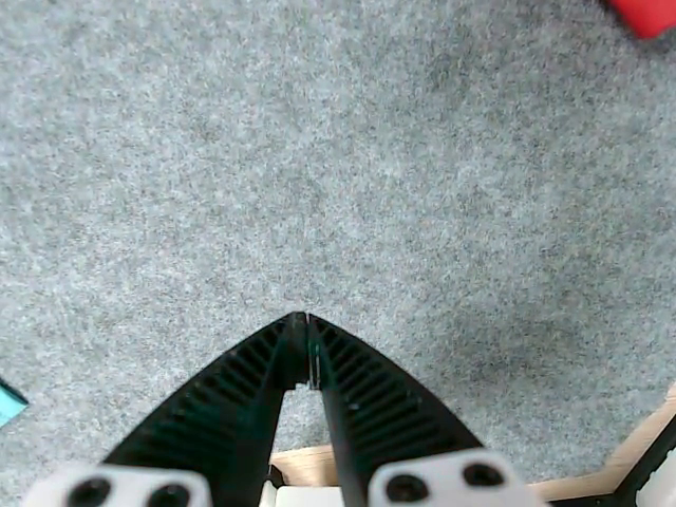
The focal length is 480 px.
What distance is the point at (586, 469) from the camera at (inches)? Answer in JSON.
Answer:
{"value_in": 10.3}
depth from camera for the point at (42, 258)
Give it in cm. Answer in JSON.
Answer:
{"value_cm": 22.1}
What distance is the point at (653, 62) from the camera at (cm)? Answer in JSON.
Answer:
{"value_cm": 19.0}
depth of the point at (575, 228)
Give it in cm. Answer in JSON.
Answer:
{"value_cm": 21.4}
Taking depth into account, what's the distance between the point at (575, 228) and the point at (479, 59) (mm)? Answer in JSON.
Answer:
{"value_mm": 86}
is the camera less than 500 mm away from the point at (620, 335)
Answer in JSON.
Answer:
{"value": true}
